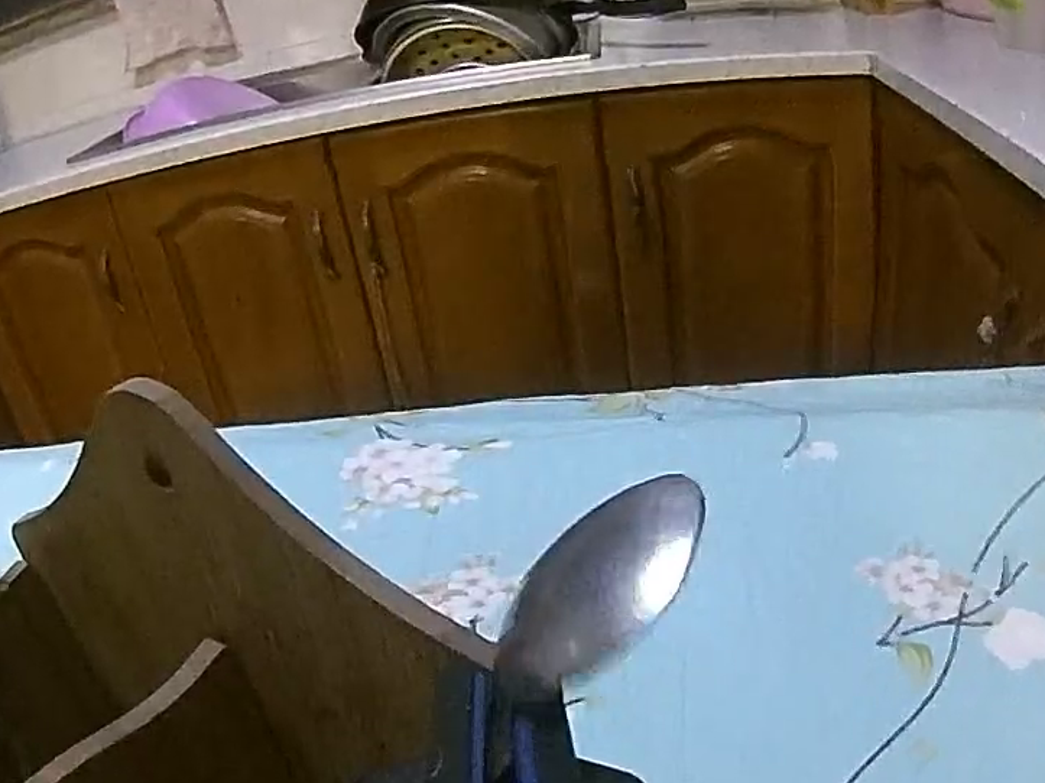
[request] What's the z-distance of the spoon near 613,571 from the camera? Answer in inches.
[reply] ~4.6 inches
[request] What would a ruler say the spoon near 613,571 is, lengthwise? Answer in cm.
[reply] ~3.7 centimetres
